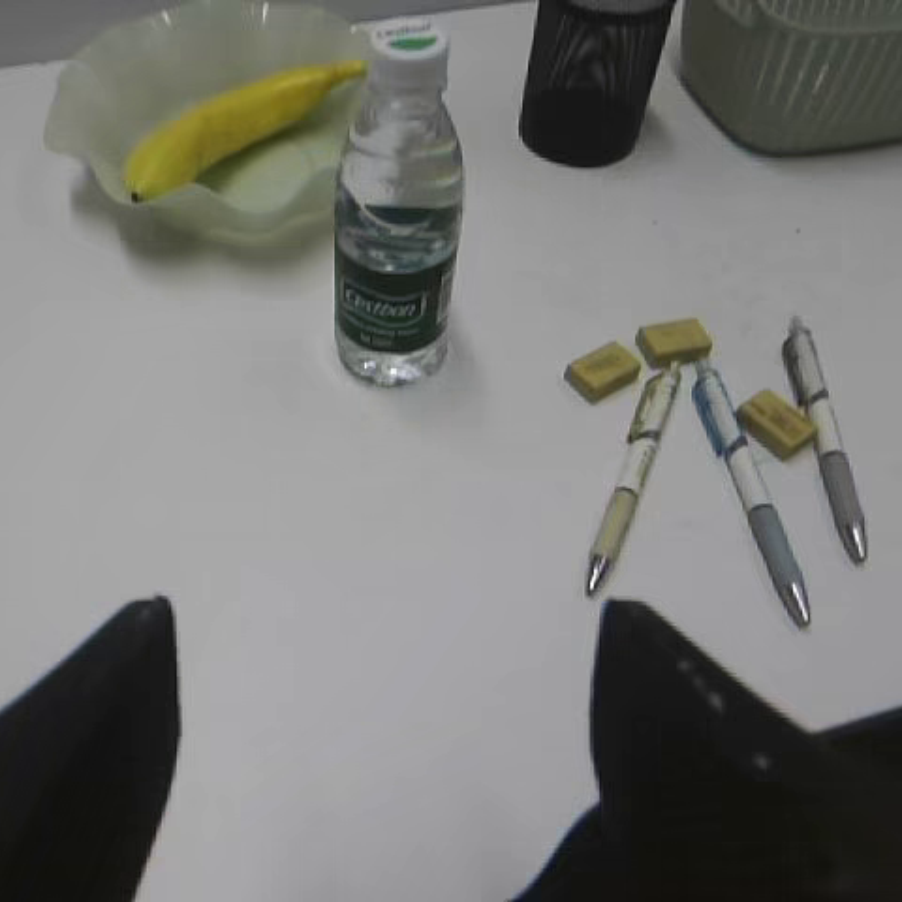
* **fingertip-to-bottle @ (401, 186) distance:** 30 cm.
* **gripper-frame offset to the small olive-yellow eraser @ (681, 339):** 16 cm right, 6 cm down, 36 cm forward.
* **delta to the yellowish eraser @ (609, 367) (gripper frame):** 12 cm right, 7 cm down, 35 cm forward.
